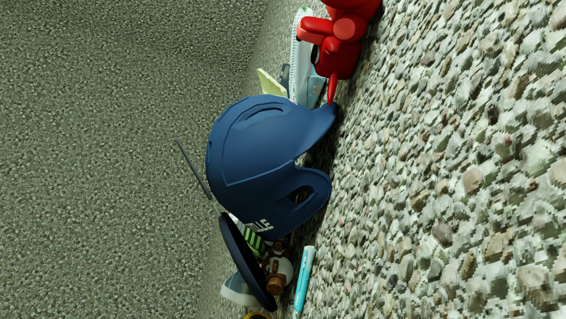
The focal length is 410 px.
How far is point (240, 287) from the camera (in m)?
0.89
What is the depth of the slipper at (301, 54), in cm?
83.5
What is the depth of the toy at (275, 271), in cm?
73.8
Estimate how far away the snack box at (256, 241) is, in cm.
86.6
